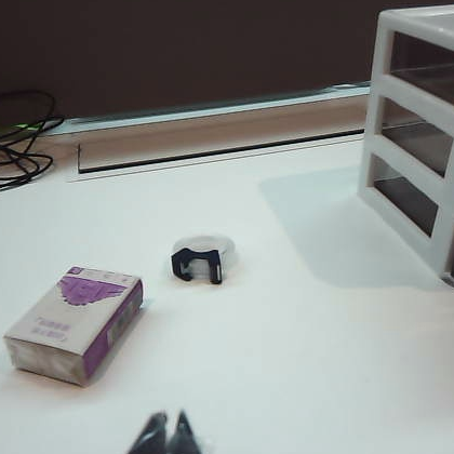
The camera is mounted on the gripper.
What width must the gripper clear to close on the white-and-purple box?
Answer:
0.077 meters
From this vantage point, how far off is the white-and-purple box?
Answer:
0.282 meters
